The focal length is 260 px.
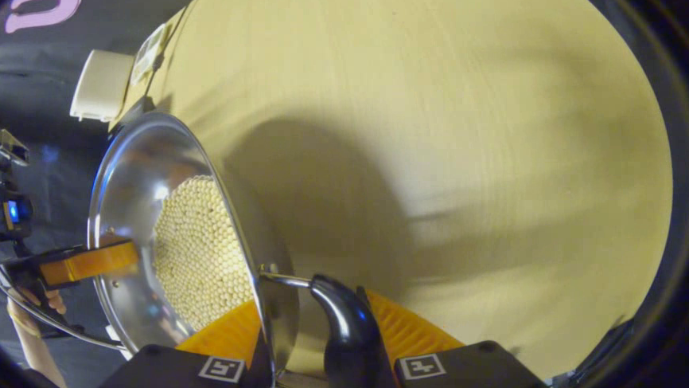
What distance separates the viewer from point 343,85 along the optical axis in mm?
150

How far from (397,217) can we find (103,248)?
308 mm

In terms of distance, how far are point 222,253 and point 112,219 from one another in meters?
0.165

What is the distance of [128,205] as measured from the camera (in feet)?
0.703

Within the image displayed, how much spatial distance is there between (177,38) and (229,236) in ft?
1.084

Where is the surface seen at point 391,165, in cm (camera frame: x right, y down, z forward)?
(2.7, -1.8, 14.3)

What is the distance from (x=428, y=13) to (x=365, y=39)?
4.9cm

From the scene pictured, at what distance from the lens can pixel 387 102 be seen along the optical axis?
5.53 inches

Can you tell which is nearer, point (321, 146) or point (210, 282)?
point (321, 146)

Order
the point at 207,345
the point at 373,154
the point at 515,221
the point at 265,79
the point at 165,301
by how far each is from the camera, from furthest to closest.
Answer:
1. the point at 165,301
2. the point at 265,79
3. the point at 373,154
4. the point at 515,221
5. the point at 207,345

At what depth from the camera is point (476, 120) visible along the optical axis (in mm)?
120

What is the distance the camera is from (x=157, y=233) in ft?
0.793

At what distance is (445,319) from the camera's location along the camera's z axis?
13.3cm

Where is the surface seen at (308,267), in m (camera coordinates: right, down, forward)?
(-0.024, 0.059, 0.171)

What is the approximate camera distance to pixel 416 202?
0.456 feet

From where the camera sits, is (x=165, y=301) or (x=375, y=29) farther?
(x=165, y=301)

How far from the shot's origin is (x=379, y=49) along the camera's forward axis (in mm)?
138

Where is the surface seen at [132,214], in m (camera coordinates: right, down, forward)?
(-0.245, 0.030, 0.221)

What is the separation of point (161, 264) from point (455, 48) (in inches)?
14.29

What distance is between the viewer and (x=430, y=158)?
13.4cm

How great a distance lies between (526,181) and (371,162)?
0.299 feet

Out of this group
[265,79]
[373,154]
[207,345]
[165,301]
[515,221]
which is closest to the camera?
[207,345]

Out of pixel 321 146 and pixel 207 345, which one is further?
pixel 321 146
